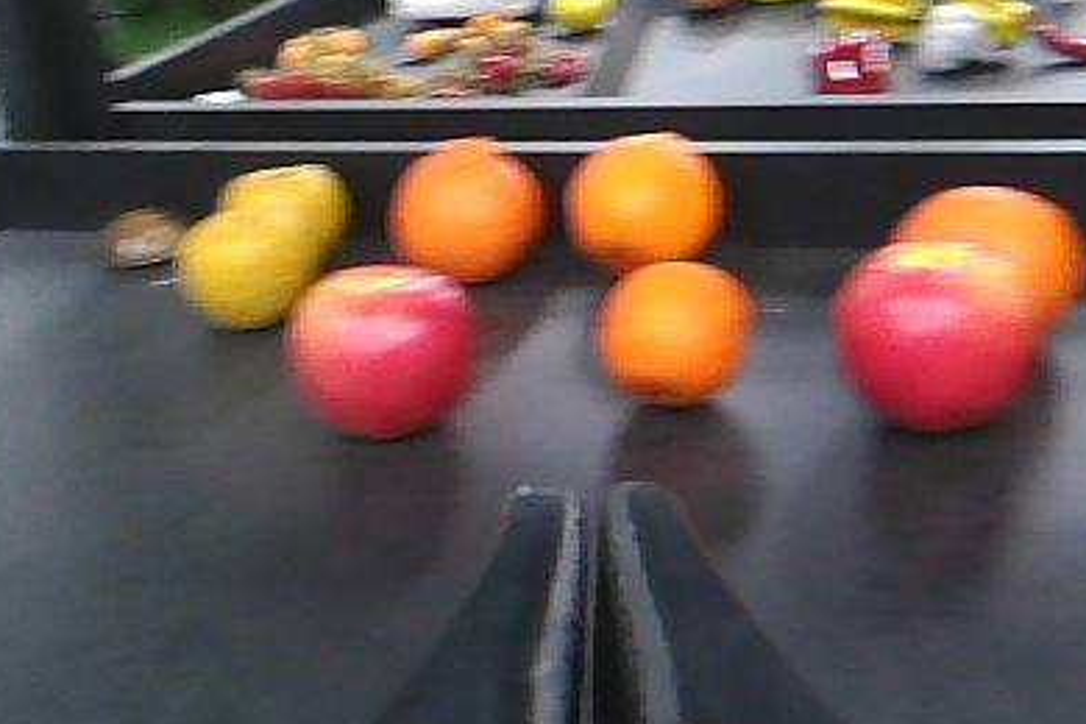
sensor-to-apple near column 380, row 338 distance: 69.5 centimeters
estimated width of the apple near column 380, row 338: 9.6 centimeters
